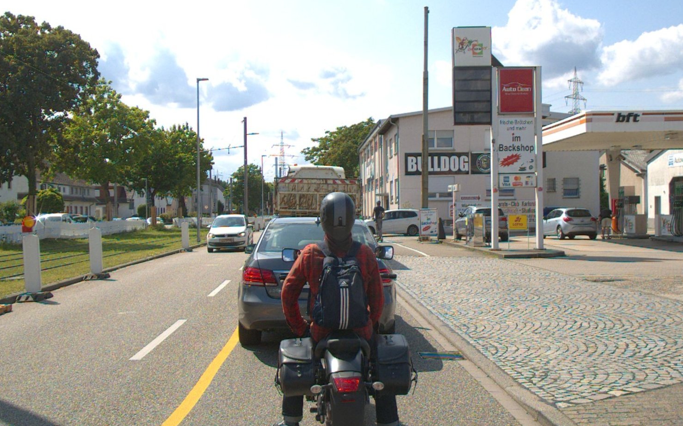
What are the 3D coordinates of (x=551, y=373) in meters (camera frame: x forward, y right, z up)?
(7.17, 2.00, -1.46)

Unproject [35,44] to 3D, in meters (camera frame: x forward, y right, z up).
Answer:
(40.01, -16.45, 8.64)

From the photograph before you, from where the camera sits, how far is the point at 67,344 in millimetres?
9111

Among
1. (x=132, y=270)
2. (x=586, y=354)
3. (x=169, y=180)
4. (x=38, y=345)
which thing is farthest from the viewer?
(x=169, y=180)

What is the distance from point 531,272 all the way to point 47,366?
39.9ft

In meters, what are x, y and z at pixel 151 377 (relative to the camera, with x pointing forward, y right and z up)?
(7.06, -1.80, -1.48)

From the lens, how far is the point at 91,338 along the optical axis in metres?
9.36

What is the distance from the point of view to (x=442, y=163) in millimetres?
49911

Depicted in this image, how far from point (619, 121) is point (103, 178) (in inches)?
1509

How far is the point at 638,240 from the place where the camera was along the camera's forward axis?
32119mm

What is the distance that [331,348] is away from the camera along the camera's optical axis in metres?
4.63

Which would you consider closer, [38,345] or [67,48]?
[38,345]

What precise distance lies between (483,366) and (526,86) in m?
19.6

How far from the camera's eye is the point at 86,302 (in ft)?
44.5

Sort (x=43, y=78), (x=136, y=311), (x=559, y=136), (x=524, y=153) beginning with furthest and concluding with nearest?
(x=43, y=78) > (x=559, y=136) > (x=524, y=153) > (x=136, y=311)

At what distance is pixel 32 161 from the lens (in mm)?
41578

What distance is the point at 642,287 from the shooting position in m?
13.7

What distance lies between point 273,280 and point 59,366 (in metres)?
2.34

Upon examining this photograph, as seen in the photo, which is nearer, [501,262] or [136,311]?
[136,311]

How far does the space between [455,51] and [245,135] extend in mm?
46146

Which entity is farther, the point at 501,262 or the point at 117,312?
the point at 501,262

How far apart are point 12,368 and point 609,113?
2565cm

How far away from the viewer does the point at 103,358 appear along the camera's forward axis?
7982mm
